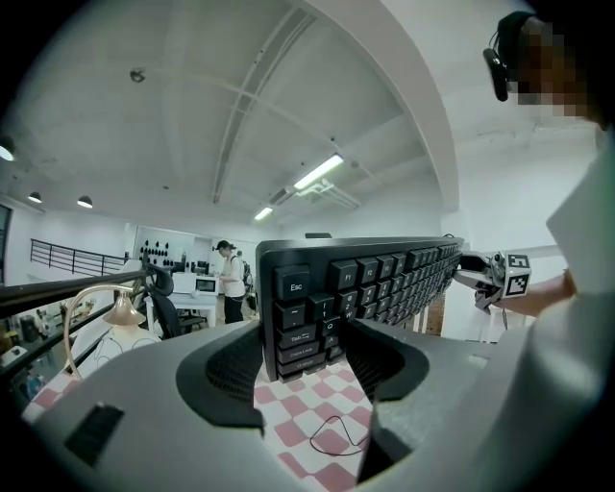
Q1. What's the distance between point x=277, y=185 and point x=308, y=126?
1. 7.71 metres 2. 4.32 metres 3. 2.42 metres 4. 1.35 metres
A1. 3.

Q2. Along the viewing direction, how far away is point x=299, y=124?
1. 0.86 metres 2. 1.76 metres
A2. 2.

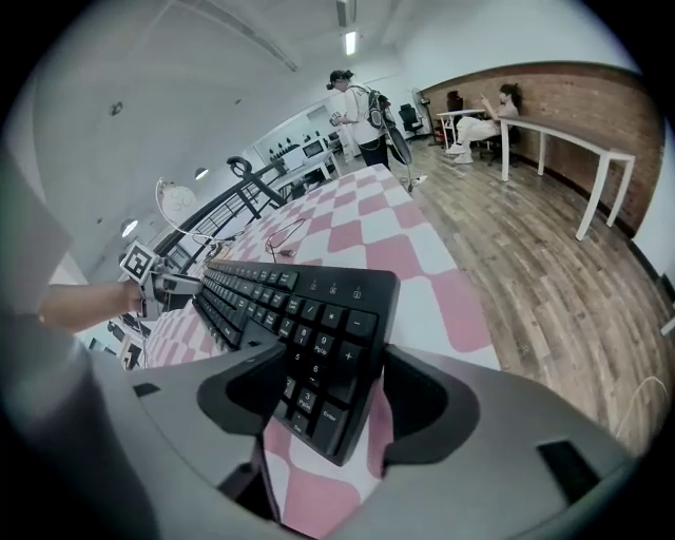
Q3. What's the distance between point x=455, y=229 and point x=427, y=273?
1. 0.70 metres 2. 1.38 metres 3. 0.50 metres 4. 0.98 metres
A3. 2.

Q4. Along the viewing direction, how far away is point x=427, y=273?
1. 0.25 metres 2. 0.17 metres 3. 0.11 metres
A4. 2.

